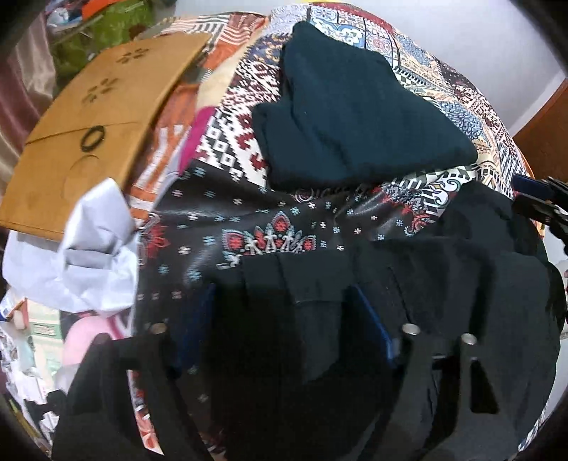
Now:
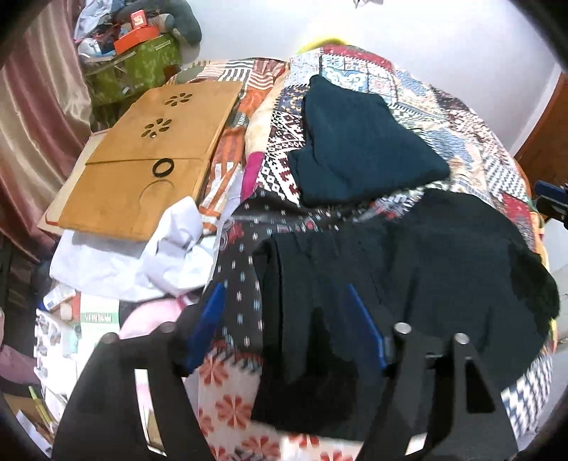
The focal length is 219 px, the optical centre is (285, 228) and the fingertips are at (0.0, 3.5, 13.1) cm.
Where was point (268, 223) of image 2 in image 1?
[211, 221]
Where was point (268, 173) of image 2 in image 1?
[218, 137]
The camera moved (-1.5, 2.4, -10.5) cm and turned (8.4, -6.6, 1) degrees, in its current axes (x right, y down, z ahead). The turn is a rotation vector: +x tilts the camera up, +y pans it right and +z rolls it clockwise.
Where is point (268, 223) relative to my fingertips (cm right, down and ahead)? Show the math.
Match in image 1: (211, 221)
Lens distortion: small
Without the rotation = (211, 221) rotated by (-8.4, 6.6, -1) degrees = (238, 254)
Shift in y = 254 - 223 = 31 px
Pixels from centre = 254 - 228 = 26 px
Depth = (focal length * move down - pixels from centre * move ahead) / shift = (219 * 2.4 - 26 * (-10.5)) / 31 = (525.6 - (-273)) / 31 = 798.6 / 31 = 25.8 cm
Right of the camera = (x - centre x) * depth / focal length = (268 - 285) * 25.8 / 219 = -2.0 cm
Down from the camera = (y - centre y) * depth / focal length = (223 - 228) * 25.8 / 219 = -0.6 cm
Offset = (right, down, depth) - fingertips = (-2.0, -0.6, 25.8) - (0.0, 3.5, 13.1) = (-2.0, -4.1, 12.7) cm
Between the fingers? no
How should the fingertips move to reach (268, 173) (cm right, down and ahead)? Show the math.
Match in image 1: (218, 137)
Lens distortion: too large to triangulate
Estimated depth ~ 28.5 cm
Right of the camera = (x - centre x) * depth / focal length = (268 - 285) * 28.5 / 219 = -2.2 cm
Down from the camera = (y - centre y) * depth / focal length = (173 - 228) * 28.5 / 219 = -7.2 cm
Offset = (right, down, depth) - fingertips = (-2.2, -7.2, 28.5) - (0.0, 3.5, 13.1) = (-2.2, -10.7, 15.4) cm
Between the fingers? no
